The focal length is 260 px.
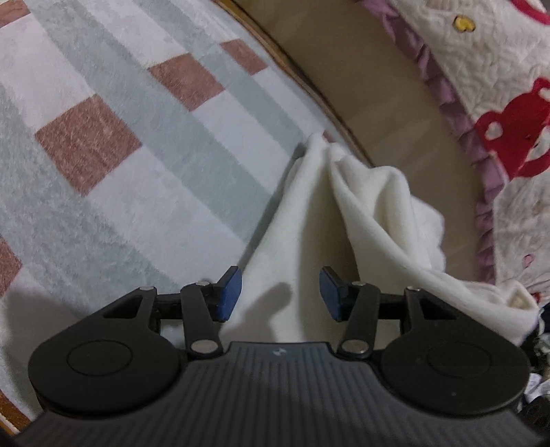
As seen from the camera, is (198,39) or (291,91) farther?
(291,91)

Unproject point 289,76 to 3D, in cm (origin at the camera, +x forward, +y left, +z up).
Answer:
(39.7, -2.0, 23.4)

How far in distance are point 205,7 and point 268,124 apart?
25.4cm

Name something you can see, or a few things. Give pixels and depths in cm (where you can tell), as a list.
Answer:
- checked blanket (120, 144): 17.0 cm
- white fleece garment (347, 220)

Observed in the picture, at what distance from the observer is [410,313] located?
0.074 metres

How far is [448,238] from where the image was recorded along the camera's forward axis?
0.531 metres

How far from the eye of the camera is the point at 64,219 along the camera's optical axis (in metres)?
0.125

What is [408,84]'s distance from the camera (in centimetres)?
37.4

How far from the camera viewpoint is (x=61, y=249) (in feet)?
0.387

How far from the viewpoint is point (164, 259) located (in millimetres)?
168

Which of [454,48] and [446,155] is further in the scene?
[446,155]

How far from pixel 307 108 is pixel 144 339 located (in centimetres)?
40.5

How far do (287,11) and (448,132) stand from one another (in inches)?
14.97

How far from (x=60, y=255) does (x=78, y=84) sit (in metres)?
0.146

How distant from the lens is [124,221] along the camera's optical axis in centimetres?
15.6

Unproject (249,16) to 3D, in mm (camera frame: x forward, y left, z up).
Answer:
(393, 57, 386)

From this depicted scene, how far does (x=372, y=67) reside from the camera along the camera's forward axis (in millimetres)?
385

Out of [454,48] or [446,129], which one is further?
[446,129]
